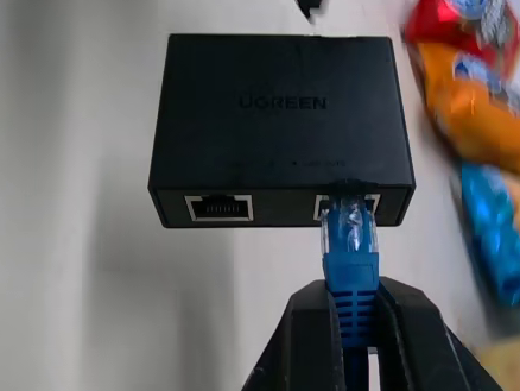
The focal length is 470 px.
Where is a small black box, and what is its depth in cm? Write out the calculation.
Position in the image: (274, 124)
Edge pixels: (156, 131), (405, 131)
Apparent size = 405 - 156 = 249 px
True size ~ 5.6 cm
Depth = focal length * true size / apparent size = 470 * 5.6 / 249 = 10.6 cm
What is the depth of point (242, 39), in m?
0.116
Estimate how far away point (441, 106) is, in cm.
36.8
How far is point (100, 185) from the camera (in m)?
0.162
